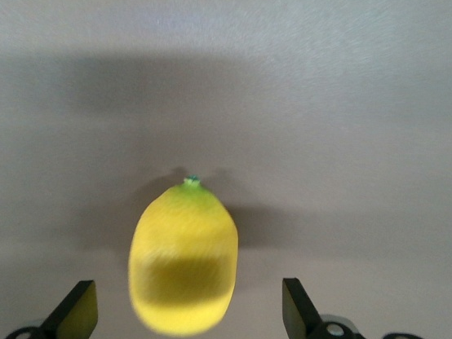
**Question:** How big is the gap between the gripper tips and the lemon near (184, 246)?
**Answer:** 2.5 centimeters

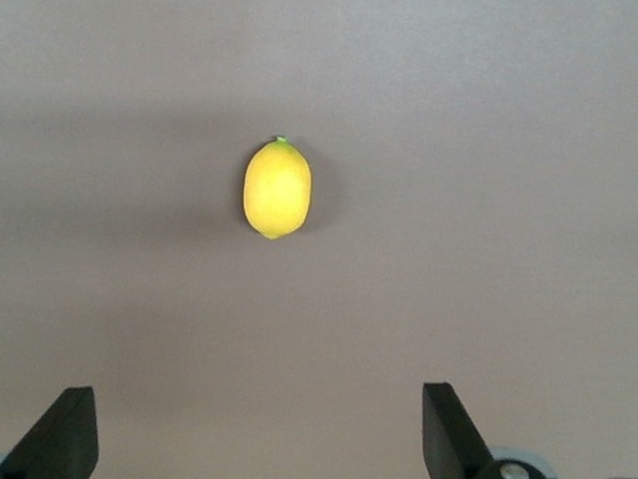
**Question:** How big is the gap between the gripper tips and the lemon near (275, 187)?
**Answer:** 31.8 centimeters

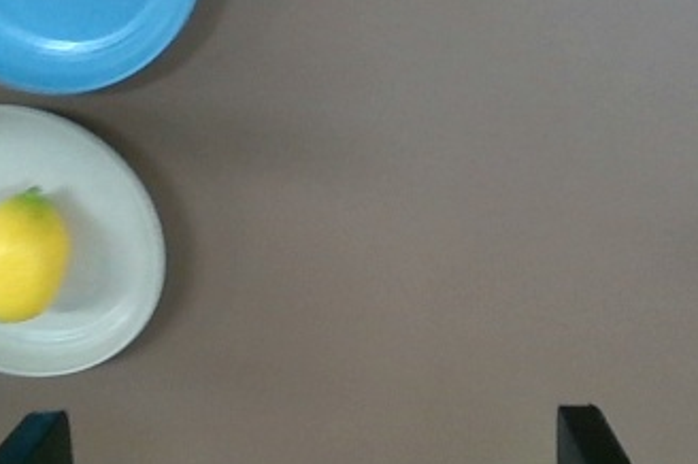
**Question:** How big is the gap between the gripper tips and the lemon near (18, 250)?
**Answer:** 41.0 centimeters

